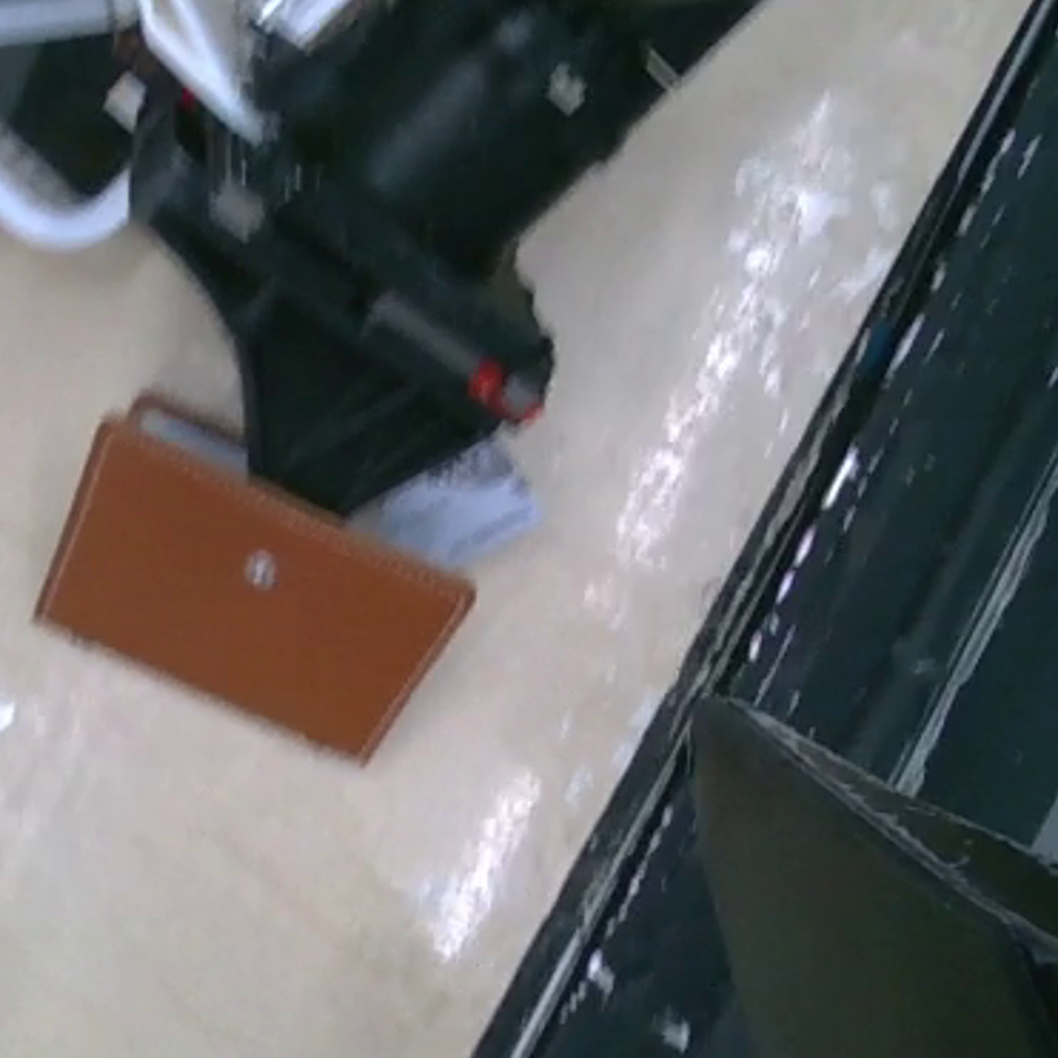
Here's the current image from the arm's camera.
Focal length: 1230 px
Operator: If I'm looking through this camera, how far away is the card holder near <218, 583>? In cm, please.
Robot: 32.4 cm, roughly.
Operator: What size is the card holder near <218, 583> along its longest edge? In cm, please.
Robot: About 10.4 cm.
